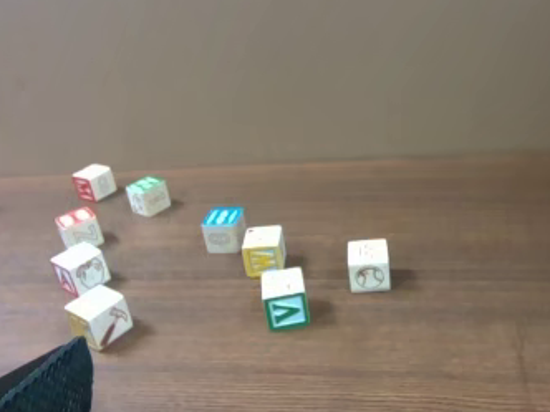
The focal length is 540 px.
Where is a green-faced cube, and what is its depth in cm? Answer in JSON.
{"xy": [284, 298], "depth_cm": 36.9}
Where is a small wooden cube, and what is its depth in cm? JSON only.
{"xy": [100, 316], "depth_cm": 36.8}
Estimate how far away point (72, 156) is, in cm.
66.9
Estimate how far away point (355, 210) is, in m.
0.521
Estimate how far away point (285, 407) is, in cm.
31.5
